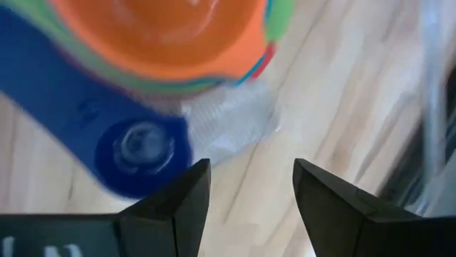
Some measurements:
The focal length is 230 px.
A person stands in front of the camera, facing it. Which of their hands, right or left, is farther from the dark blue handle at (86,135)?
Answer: left
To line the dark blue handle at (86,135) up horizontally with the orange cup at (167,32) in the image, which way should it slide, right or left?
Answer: right
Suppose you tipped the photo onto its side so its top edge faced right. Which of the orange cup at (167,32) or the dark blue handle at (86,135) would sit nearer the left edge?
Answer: the dark blue handle
